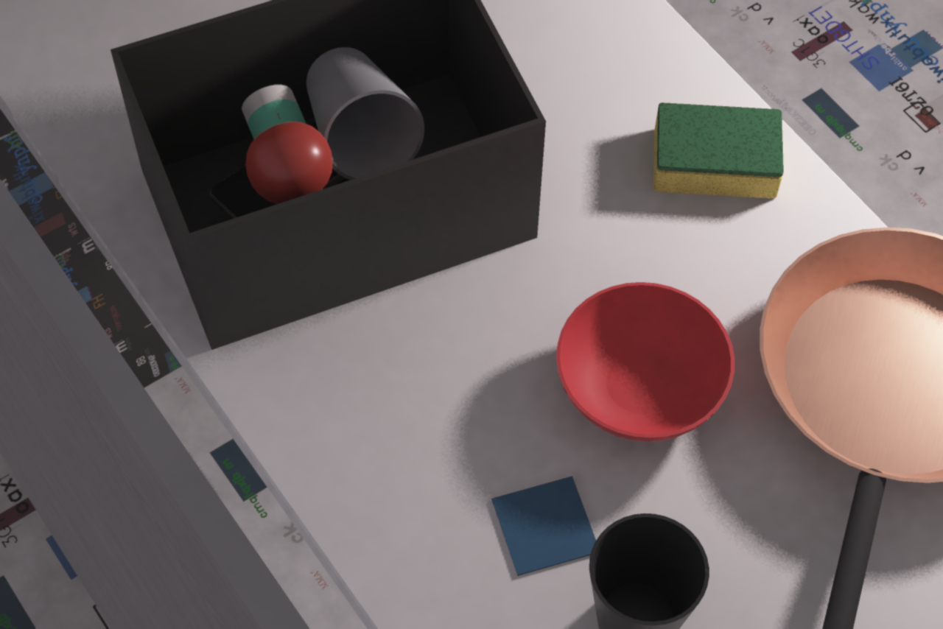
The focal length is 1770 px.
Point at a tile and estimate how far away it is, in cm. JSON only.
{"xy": [544, 525], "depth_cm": 140.8}
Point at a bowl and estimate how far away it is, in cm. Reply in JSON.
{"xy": [644, 361], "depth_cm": 148.4}
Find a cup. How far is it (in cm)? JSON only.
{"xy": [365, 121], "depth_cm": 152.3}
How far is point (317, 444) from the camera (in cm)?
144.6
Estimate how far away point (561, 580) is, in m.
1.387
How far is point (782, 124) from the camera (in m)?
1.567
